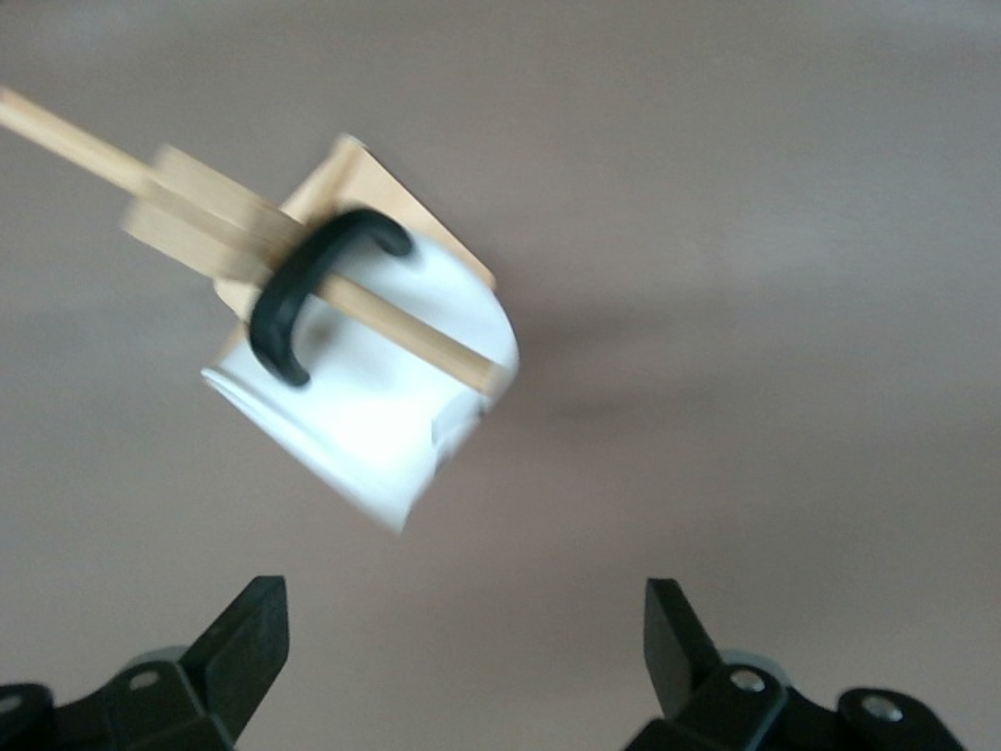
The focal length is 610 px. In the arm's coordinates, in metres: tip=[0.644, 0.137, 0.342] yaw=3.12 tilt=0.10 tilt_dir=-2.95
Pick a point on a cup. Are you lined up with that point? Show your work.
Cup: pixel (366, 415)
Where the gripper would land: (453, 429)
Error right in the picture ≈ -0.033 m
Error up in the picture ≈ 0.047 m
Picture right, in the arm's axes = (cos(yaw), sin(yaw)) = (cos(3.12), sin(3.12)) = (-1.000, 0.022)
Picture up, in the arm's axes = (-sin(yaw), cos(yaw)) = (-0.022, -1.000)
Move = error right × picture right + error up × picture up = -0.033 × (-1.000, 0.022) + 0.047 × (-0.022, -1.000) = (0.032, -0.048) m
Goal = tip + move = (0.644, 0.137) + (0.032, -0.048) = (0.676, 0.089) m
Length of the move = √(0.032² + (-0.048)²) = 0.058 m
Lined up (within 0.02 m)? 0.058 ≥ 0.02, so no
